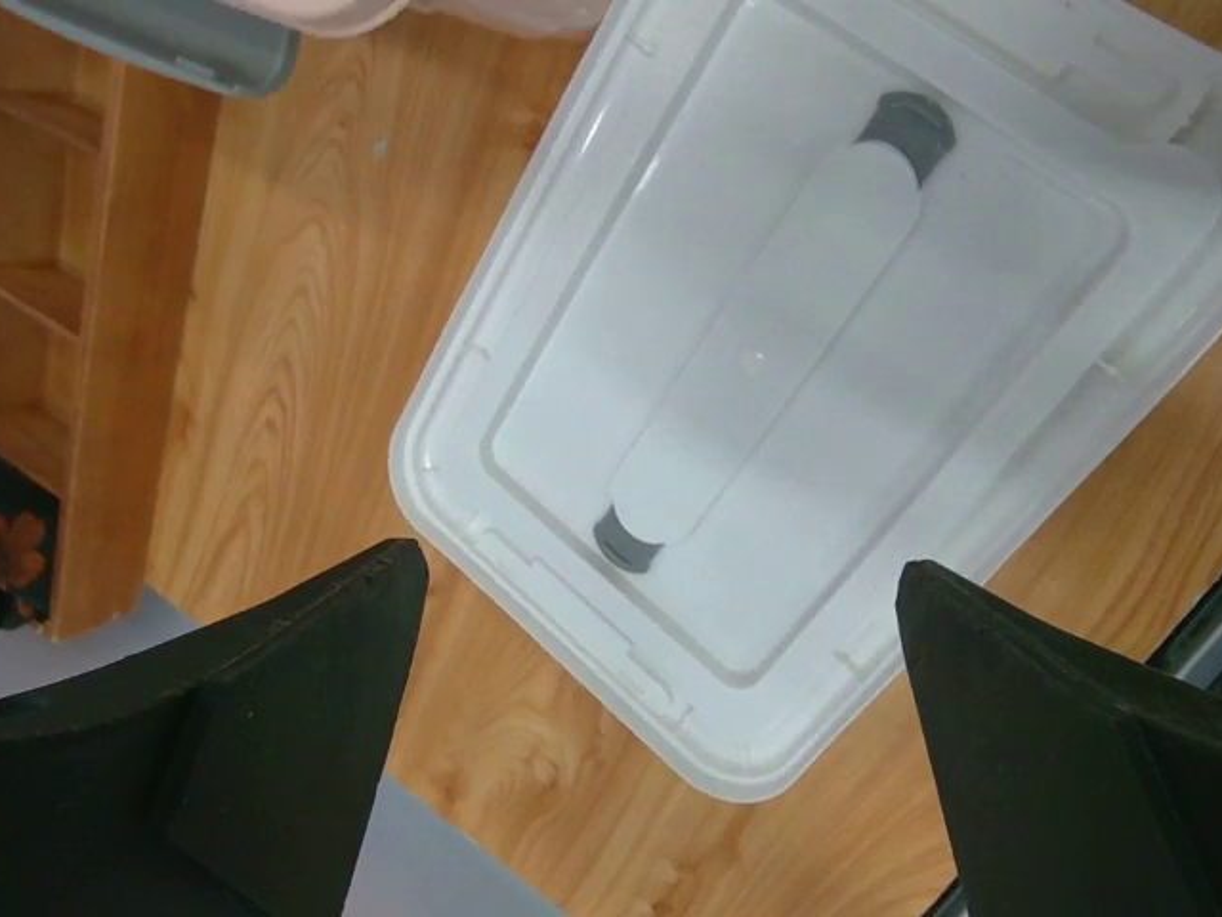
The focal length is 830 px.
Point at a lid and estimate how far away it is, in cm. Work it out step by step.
Pixel: (892, 237)
Edge pixels: (587, 62), (1056, 503)
Span in pixels = sqrt((1056 - 587)^2 + (503 - 62)^2) = 644 px
Actual span: about 21.7 cm
Distance from the camera = focal length * actual span / span in pixels = 830 * 21.7 / 644 = 28.0 cm
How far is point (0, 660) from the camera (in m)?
0.434
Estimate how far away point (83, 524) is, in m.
0.413
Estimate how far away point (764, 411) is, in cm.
30.4
